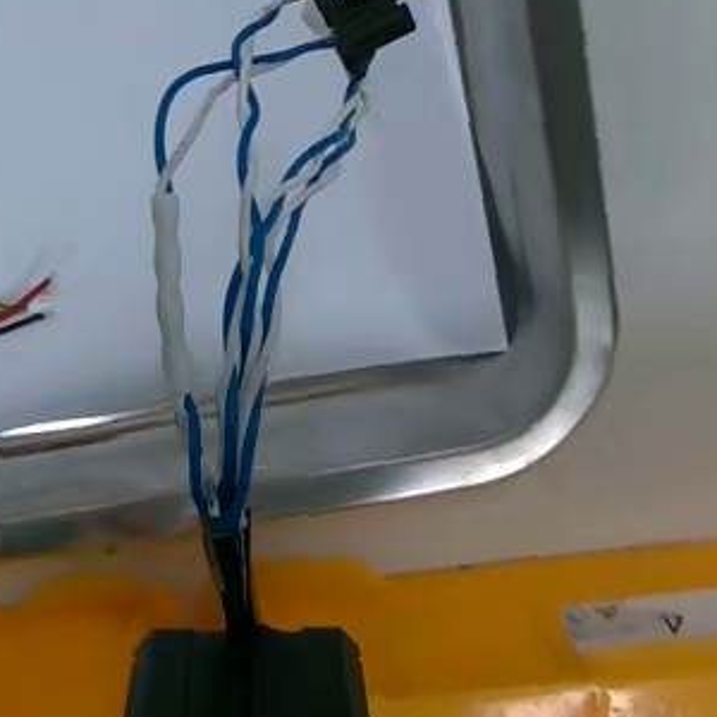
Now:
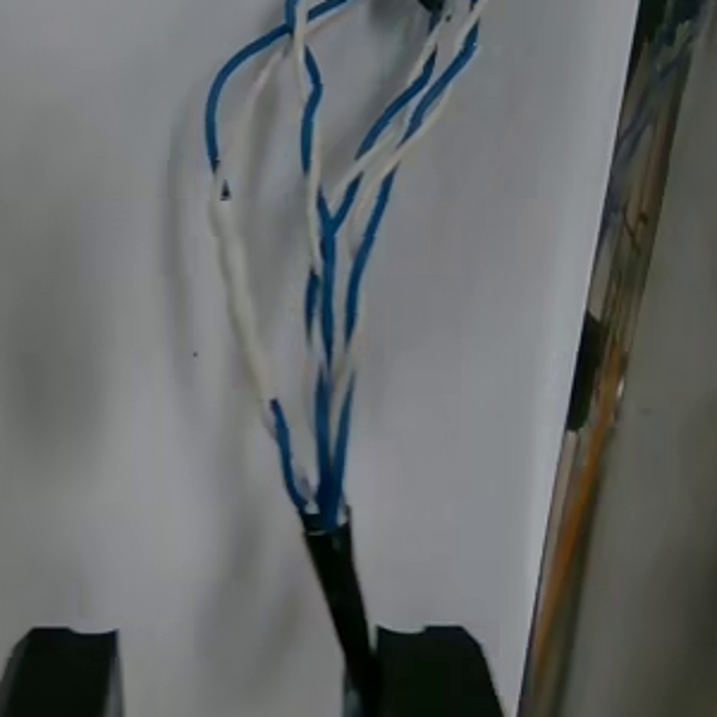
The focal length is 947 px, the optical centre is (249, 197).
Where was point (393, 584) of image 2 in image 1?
[394, 139]
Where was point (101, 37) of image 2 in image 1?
out of view
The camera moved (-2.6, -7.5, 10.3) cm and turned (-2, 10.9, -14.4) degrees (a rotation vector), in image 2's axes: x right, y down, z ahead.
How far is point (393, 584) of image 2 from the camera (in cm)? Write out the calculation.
Same point in image 1: (394, 139)
Lens distortion: small
With the camera's turn undone = (394, 139) rotated by (2, -10.9, 14.4) degrees = (229, 122)
Disparity in y = 122 − 584 = -462 px
Pixels from centre = 122 − 197 = -75 px
Depth = (focal length × move down − pixels from centre × move ahead) ÷ disparity = (947 × (-7.5) − (-75) × 10.3) ÷ (-462) = (-7102.5 − (-772.5)) ÷ (-462) = -6330 ÷ (-462) = 13.7 cm
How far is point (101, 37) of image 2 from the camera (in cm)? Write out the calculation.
Same point in image 1: out of view, so can't triangulate
Estimated depth ≈ 11.0 cm
